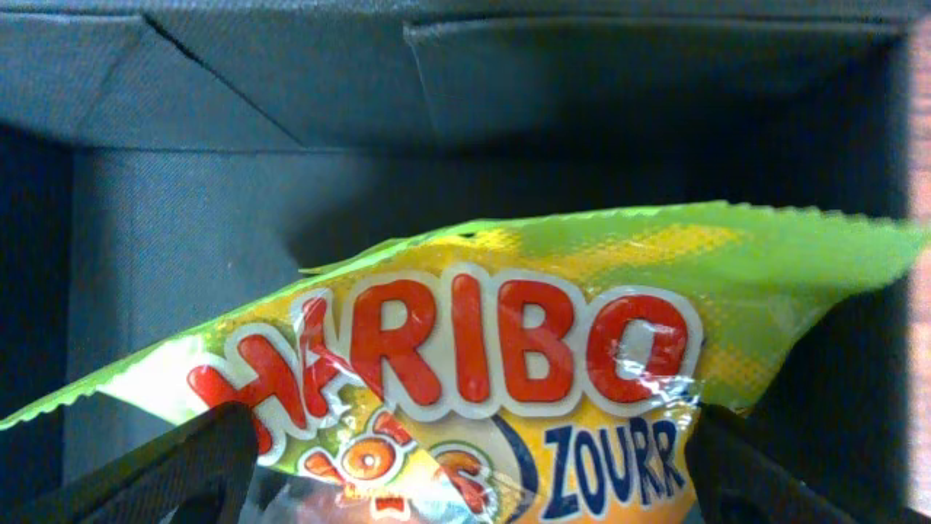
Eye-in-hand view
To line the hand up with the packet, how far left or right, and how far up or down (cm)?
right 0.1 cm / up 1.8 cm

